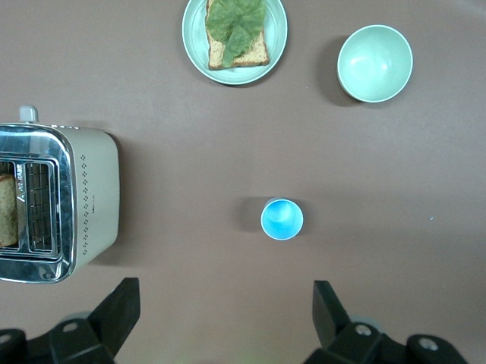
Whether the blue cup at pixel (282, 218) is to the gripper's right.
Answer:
yes
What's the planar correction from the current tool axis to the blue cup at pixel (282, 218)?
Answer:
right by 0.086 m / down by 0.044 m
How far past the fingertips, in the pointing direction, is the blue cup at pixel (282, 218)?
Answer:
0.439 m
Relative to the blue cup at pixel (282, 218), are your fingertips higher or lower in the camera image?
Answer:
lower
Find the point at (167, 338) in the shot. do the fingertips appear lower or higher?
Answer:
higher
